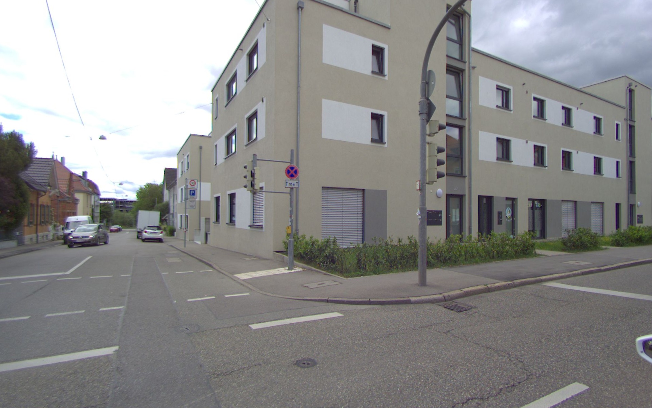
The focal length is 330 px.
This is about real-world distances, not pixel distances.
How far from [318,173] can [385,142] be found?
3.65m

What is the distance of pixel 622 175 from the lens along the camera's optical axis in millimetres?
27100

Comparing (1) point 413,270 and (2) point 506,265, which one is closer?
(1) point 413,270

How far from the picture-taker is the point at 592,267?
9.63m

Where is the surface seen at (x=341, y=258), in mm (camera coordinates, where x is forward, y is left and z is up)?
(8733, -335, -1301)

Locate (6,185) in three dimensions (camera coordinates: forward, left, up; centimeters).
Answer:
(2121, 2042, 130)

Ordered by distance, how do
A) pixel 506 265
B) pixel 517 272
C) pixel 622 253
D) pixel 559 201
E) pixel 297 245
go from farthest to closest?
pixel 559 201
pixel 622 253
pixel 297 245
pixel 506 265
pixel 517 272

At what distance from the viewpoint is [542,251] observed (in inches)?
481

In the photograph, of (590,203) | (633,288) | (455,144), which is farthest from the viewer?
(590,203)

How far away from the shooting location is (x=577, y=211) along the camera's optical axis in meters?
23.4

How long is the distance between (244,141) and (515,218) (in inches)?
625

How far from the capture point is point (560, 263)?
958 cm

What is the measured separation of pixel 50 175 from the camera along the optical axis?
112ft

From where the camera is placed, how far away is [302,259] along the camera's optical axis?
10.2 m

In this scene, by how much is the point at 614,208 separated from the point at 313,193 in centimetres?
2709

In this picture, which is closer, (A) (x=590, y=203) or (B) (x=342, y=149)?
(B) (x=342, y=149)

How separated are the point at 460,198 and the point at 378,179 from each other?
556 centimetres

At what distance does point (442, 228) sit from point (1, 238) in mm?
28608

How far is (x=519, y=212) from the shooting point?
19759mm

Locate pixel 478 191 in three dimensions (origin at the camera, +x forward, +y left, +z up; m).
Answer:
(17.92, -8.03, 0.75)

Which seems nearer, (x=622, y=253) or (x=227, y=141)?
(x=622, y=253)

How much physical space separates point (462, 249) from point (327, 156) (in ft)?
19.6

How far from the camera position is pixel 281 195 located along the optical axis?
40.2ft
